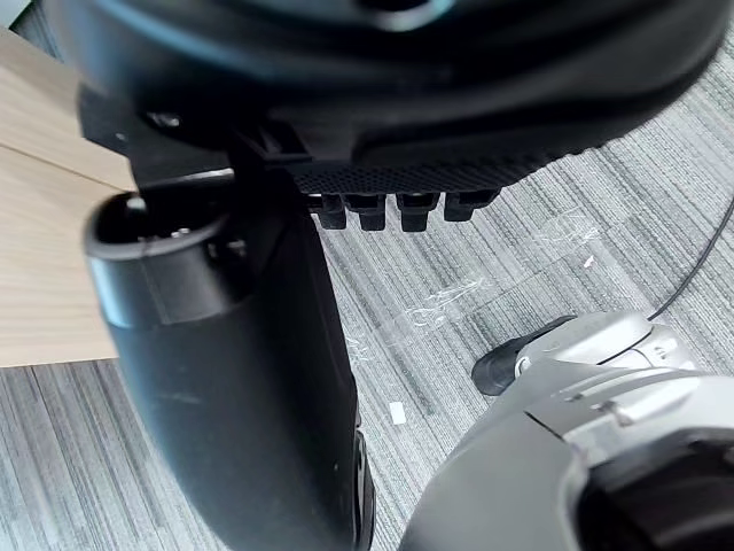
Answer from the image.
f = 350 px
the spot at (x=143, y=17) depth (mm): 39
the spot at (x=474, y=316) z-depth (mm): 593
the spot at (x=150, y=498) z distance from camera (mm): 746
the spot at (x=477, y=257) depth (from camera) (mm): 600
